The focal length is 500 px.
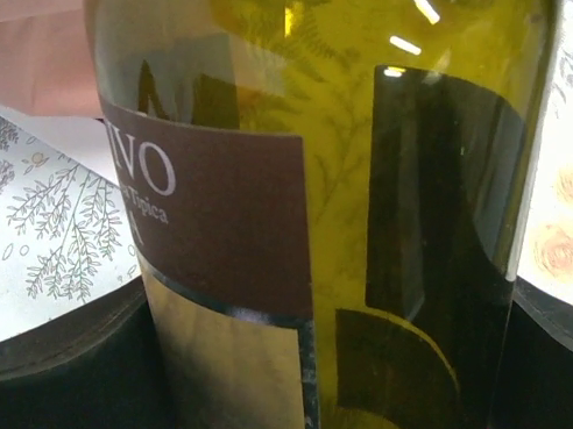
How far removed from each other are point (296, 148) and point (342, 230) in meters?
0.013

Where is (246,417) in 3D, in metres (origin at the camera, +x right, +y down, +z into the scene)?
(-0.006, 0.033, 0.084)

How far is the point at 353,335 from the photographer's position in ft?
0.239

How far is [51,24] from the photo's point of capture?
0.616 ft

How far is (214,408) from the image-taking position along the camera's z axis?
0.286 ft

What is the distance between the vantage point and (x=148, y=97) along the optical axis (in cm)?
6.4

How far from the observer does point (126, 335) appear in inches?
3.76

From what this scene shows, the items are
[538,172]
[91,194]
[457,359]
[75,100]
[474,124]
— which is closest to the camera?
[474,124]

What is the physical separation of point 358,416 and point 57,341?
0.050 metres

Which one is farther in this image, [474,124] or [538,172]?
[538,172]

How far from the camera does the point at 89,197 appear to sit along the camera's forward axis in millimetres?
343

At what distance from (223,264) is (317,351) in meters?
0.019

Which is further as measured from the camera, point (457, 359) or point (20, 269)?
point (20, 269)

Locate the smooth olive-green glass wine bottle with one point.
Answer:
[315,121]

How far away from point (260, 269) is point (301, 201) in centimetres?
1.2

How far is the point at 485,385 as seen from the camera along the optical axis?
0.092 m

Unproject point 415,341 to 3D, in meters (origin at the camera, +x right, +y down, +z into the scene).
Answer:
(0.020, 0.020, 0.076)

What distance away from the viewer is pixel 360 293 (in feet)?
0.227
